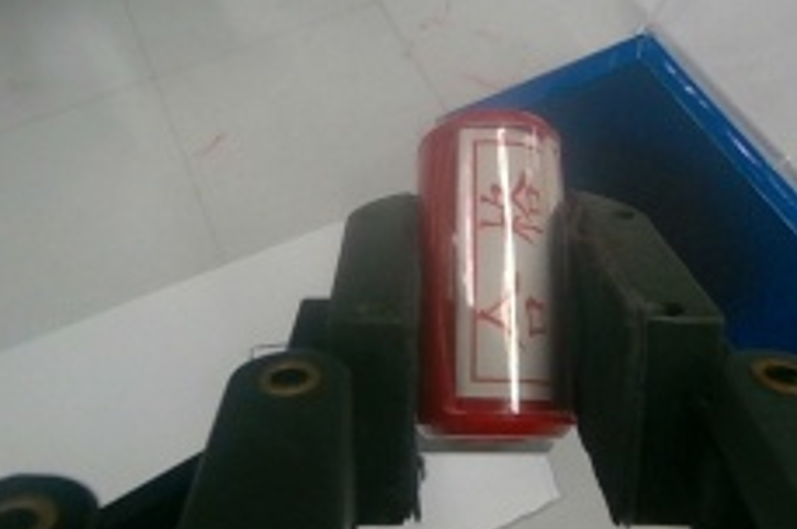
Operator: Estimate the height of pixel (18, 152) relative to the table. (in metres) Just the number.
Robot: 0.000
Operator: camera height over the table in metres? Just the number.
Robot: 0.214
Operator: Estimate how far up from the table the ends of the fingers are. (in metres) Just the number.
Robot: 0.114
